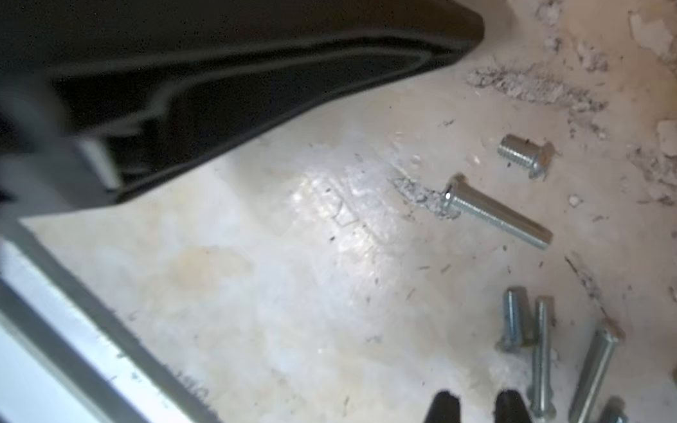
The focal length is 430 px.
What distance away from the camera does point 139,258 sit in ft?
0.484

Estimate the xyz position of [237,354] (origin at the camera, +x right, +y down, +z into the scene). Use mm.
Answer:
(-27, 39, 145)

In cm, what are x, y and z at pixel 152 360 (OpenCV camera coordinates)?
(-5.2, 4.0, 15.2)

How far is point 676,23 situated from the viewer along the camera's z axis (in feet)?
0.314

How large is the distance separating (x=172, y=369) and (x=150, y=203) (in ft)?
0.155

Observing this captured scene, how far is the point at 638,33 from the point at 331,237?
0.102 m

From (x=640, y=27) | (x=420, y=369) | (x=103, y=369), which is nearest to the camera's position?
(x=640, y=27)

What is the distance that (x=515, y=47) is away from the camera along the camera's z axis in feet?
0.356

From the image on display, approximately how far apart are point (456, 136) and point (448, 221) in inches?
0.90

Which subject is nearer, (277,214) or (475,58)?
(475,58)

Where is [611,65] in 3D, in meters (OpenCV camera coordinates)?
(0.075, -0.037, 0.102)

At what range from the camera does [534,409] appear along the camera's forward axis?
12.3cm

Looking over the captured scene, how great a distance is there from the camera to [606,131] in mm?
106

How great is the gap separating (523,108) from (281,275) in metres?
0.083

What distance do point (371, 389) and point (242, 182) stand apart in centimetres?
6.9

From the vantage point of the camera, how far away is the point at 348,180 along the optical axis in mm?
127

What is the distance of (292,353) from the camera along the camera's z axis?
141 millimetres

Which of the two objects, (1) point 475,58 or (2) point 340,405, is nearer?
(1) point 475,58

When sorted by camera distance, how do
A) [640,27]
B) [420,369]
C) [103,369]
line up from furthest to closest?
[103,369] → [420,369] → [640,27]

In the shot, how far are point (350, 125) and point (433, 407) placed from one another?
7.1 cm

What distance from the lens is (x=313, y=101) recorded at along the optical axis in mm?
93

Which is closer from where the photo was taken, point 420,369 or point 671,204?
point 671,204

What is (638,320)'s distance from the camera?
11.2 cm
